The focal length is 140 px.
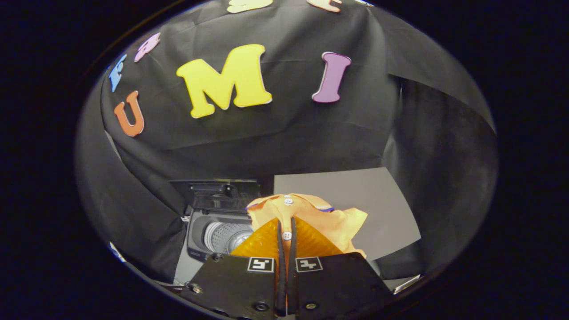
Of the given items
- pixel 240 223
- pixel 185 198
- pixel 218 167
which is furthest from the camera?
pixel 218 167

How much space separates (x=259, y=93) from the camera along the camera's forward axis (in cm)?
48.8

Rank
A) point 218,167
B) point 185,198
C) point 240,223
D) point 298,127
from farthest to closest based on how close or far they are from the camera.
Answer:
point 218,167
point 298,127
point 240,223
point 185,198

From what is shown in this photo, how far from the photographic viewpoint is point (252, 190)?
1.404ft

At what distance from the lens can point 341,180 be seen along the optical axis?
14.24 inches

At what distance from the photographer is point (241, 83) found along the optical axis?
0.442m

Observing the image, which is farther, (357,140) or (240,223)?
(357,140)

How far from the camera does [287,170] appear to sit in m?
0.828

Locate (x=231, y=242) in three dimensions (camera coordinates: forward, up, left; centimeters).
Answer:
(50.4, -41.7, 25.5)

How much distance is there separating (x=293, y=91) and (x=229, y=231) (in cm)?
74.4

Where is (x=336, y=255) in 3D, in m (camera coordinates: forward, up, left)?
(0.064, -0.065, -0.029)

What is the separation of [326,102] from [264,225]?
60.1cm

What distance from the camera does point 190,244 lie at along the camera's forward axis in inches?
15.58

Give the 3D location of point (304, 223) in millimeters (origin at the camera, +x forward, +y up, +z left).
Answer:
(126, -68, -16)

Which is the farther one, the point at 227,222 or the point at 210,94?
the point at 227,222

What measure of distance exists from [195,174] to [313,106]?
81.6cm

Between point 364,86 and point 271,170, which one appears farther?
point 271,170

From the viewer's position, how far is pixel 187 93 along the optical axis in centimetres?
40.8

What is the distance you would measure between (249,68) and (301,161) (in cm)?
59.6

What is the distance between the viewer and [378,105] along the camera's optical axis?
556 mm

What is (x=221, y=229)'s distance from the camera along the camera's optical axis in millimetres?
536

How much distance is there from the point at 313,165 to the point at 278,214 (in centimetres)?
69.5

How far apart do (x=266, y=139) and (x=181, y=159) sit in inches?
21.03
